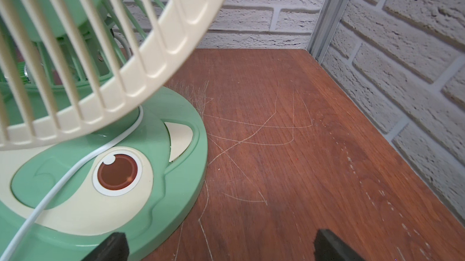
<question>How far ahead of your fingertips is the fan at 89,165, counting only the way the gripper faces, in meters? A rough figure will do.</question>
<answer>0.08 m</answer>
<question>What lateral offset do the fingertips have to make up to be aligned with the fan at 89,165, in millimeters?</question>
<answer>124 mm left</answer>
